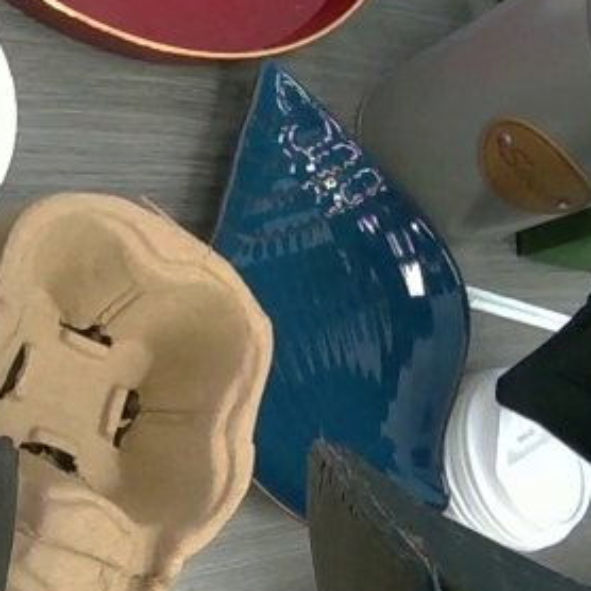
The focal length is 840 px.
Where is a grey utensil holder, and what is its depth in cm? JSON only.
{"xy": [547, 111], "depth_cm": 33.8}
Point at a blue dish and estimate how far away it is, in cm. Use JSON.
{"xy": [358, 285], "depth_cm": 39.0}
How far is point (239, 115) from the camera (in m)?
0.396
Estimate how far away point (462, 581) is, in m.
0.082
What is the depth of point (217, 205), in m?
0.381
